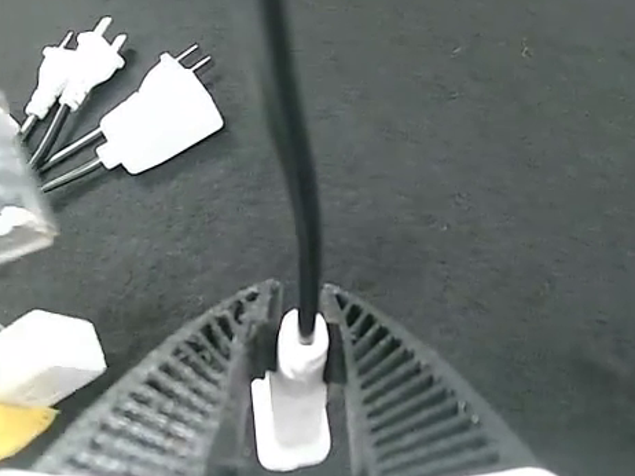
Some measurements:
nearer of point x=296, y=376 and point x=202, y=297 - Point x=296, y=376.
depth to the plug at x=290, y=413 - 13.6 cm.
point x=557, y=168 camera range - 25.0 cm.
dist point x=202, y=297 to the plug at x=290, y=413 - 11.7 cm.
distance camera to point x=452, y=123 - 26.8 cm.
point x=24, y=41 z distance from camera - 33.5 cm.
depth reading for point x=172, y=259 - 25.6 cm.
